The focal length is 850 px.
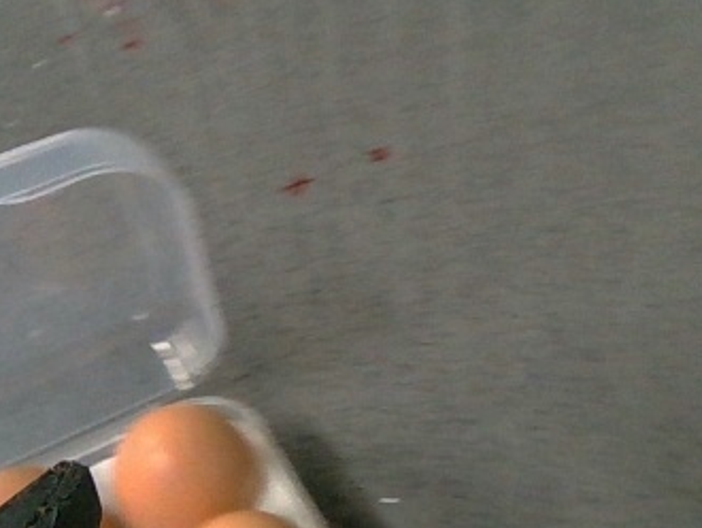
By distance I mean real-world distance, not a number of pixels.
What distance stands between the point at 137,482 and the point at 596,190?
10.10 inches

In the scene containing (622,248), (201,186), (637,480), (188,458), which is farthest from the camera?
(201,186)

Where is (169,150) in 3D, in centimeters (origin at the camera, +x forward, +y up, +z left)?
(46.5, 6.2, 9.9)

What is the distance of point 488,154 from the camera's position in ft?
1.406

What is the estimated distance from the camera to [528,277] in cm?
35.6

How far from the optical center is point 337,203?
1.349ft

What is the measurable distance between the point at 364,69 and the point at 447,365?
0.795ft

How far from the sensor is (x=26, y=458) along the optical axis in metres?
0.260

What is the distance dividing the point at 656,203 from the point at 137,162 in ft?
0.858

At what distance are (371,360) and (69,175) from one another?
165 millimetres

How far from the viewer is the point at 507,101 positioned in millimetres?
466

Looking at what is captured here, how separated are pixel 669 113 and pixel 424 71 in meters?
0.141

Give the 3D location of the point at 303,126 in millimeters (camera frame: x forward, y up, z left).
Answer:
(468, 75, 26)

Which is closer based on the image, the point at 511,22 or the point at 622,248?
the point at 622,248

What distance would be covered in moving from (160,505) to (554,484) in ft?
0.424

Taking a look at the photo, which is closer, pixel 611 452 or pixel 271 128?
pixel 611 452

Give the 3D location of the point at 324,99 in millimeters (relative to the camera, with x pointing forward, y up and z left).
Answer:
(488, 94, 15)

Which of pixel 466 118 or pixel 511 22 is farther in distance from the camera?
pixel 511 22

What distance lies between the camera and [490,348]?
328mm

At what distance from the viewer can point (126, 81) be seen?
20.84 inches

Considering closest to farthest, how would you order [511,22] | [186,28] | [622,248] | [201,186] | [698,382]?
[698,382] → [622,248] → [201,186] → [511,22] → [186,28]

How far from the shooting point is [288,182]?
42.8 centimetres

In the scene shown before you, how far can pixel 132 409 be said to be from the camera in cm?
27.2
